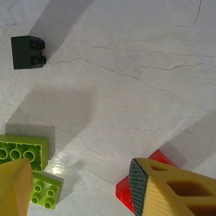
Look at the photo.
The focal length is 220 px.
I'm trying to aim at the red brick at pixel 125,191 — tell me the sideways and up/down shift. Measure in mm.
Answer: Right 47 millimetres, then down 118 millimetres.
In the end effector frame, what up/down move lines me up with the black cube at pixel 28,52 in mm?
Answer: Up 14 millimetres.
Does the black cube at pixel 28,52 appear on the left or right relative to the tool tip?
Answer: Left.
What advance is still needed to bring the fingertips level with the red brick at pixel 125,191 in mm?
Answer: 82 millimetres.
What's the distance from my viewpoint to the black cube at pixel 28,52 in mm?
Answer: 204 millimetres.
